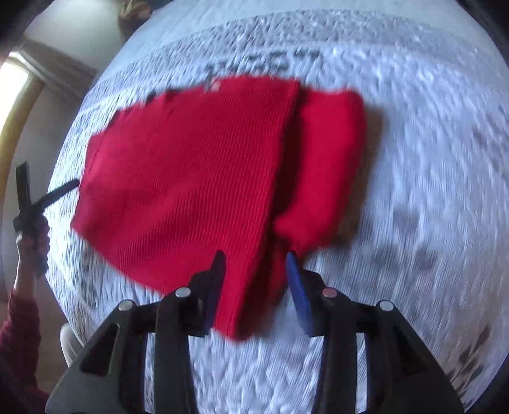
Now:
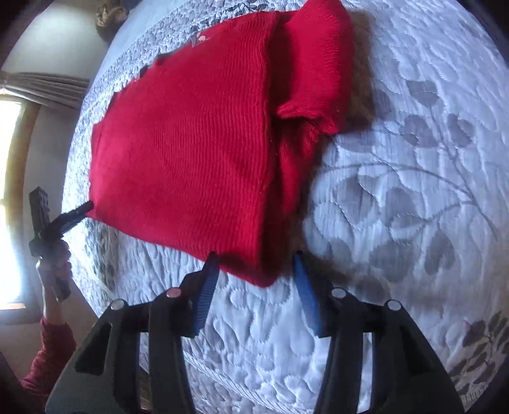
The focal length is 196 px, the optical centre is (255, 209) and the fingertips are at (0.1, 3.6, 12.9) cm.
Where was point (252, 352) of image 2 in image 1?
[224, 389]
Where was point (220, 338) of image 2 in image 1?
[198, 375]
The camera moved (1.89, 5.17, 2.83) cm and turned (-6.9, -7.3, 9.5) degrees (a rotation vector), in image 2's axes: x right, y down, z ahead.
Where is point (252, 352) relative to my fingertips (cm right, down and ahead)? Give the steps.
Match in image 1: (224, 389)
Lens distortion: large, but it has little effect on this depth
Corrected for the turn = (224, 389) rotated by (6.9, 7.3, -9.5) degrees = (276, 350)
Disparity in x = 276 - 252 = 24 px
Pixels from centre = 276 - 255 = 21 px
Depth = (focal length × move right - pixels from centre × move ahead) / disparity = (196 × 1.89 - 21 × 2.83) / 24 = (370.44 - 59.43) / 24 = 311.01 / 24 = 13.0 cm
Right of the camera ≈ -0.2 cm
Down from the camera ≈ 11.7 cm
Offset = (right, down, depth) - fingertips = (-0.2, 11.7, 13.0) - (0.1, 3.6, 12.9) = (-0.3, 8.1, 0.1) cm
Between the fingers? no
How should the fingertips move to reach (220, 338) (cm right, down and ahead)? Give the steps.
Match in image 1: (198, 375)
Lens distortion: too large to triangulate
Depth by eye ≈ 14.6 cm
Right of the camera ≈ -3.1 cm
Down from the camera ≈ 11.5 cm
Offset = (right, down, depth) - fingertips = (-3.1, 11.5, 14.6) - (0.1, 3.6, 12.9) = (-3.2, 7.9, 1.7) cm
Between the fingers? no
